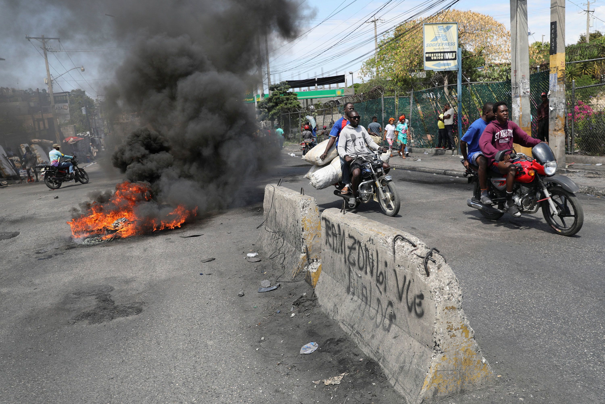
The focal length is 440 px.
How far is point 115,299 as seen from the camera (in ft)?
16.2

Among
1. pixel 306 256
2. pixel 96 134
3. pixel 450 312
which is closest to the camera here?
pixel 450 312

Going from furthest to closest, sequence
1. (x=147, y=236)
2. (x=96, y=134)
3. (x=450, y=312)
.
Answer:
(x=96, y=134)
(x=147, y=236)
(x=450, y=312)

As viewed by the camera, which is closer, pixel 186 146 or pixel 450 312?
pixel 450 312

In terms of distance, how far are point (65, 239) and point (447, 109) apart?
13.7 meters

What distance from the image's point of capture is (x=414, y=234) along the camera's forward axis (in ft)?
21.0

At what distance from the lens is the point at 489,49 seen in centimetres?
3047

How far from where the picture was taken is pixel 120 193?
9.09 m

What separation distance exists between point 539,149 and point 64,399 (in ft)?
19.2

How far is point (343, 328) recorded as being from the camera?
359 cm

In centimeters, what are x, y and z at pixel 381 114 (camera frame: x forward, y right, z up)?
(2242, 397, 441)

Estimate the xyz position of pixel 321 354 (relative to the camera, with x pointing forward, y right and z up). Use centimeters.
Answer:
(333, 14, -114)

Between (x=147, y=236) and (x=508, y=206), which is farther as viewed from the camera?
(x=147, y=236)

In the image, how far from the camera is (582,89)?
12.4 m

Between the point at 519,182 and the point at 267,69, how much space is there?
15478 mm

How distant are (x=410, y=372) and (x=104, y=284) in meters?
4.21

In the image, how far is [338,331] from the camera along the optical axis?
11.9 ft

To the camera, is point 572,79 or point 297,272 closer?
point 297,272

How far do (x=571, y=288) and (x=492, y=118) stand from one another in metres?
3.36

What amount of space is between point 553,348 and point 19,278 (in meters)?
6.30

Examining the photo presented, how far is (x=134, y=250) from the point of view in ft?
23.1

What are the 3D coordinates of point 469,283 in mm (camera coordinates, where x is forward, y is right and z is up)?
(4395, 1651, -809)

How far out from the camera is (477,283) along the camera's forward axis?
4.41 meters
